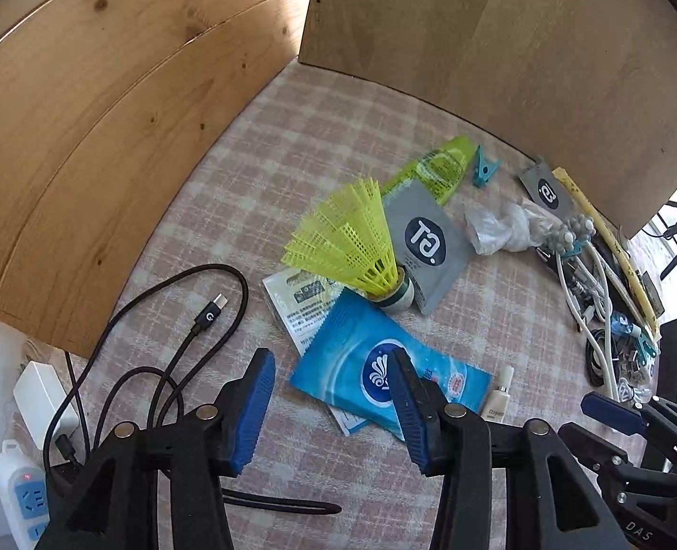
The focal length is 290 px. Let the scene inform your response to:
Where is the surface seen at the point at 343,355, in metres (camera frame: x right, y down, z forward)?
(0.003, 0.048, 0.168)

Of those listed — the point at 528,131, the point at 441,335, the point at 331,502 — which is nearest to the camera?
the point at 331,502

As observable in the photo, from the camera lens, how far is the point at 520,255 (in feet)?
0.765

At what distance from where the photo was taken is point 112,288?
0.516ft

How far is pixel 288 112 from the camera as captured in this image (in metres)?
0.253

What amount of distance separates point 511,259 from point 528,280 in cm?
2.6

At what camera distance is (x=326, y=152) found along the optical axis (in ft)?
0.787

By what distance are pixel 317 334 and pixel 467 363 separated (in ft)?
0.370

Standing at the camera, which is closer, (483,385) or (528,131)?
(483,385)

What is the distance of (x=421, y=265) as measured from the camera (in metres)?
0.203

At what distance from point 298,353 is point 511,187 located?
0.274 meters

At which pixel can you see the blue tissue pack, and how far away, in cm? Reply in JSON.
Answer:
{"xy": [359, 369], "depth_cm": 16.7}

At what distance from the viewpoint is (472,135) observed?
0.293m

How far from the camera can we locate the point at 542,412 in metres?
0.184

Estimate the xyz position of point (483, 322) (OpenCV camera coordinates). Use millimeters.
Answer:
(113, 37, 205)

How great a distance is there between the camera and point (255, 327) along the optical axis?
0.176 metres

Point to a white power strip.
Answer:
[20, 493]

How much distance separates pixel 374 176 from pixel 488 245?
0.111m

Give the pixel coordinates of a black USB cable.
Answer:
[207,317]

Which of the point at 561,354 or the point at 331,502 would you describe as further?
the point at 561,354
